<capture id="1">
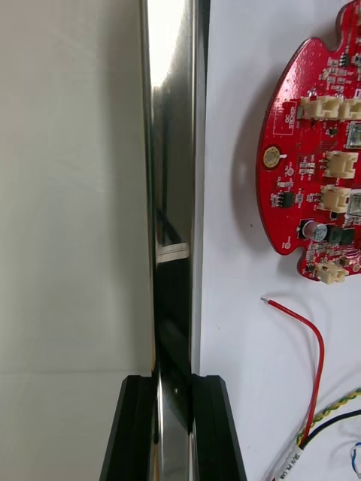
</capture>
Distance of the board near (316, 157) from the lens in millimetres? about 120mm
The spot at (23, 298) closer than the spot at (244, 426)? yes
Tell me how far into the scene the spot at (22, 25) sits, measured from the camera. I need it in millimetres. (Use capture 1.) about 95mm
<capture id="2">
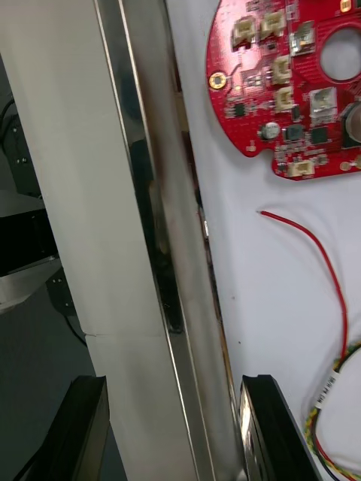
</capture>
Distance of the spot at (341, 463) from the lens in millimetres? about 166mm
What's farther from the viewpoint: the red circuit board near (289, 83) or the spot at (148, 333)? the spot at (148, 333)
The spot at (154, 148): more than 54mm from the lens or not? yes
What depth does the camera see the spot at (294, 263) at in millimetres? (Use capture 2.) about 144mm
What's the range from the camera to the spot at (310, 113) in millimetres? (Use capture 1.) about 113mm
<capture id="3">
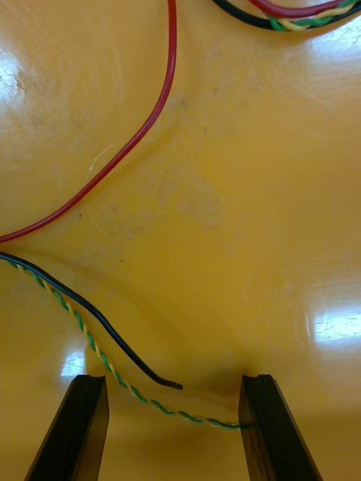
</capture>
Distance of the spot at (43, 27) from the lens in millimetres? about 73mm
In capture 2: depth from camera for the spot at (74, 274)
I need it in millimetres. about 189mm
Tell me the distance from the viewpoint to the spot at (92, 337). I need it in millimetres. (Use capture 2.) about 199mm
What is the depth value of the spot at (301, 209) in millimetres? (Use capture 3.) about 88mm
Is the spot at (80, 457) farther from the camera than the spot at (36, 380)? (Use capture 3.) no
